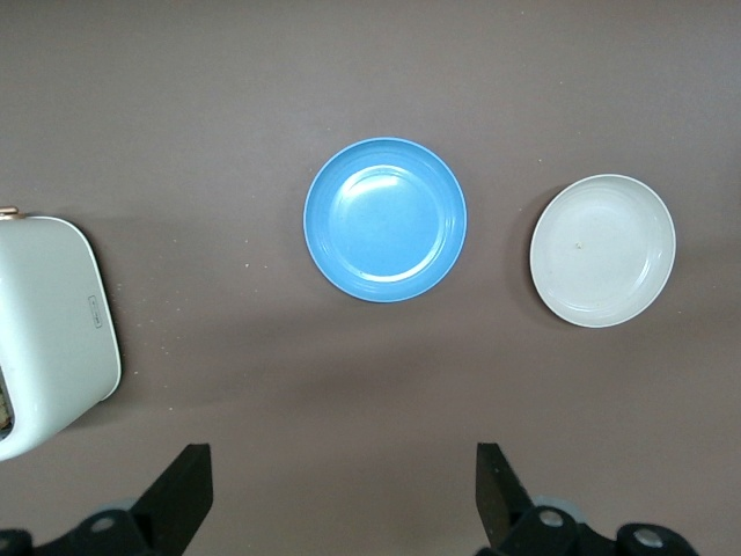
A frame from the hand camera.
If you swept your gaze across the photo from one side edge to the other, which edge, right or left, should you start from to reach the toaster as early as possible?
a. right b. left
b
Would the toaster be cut away before the middle if you cropped the photo bit by bit from its right side?
a. no b. yes
a
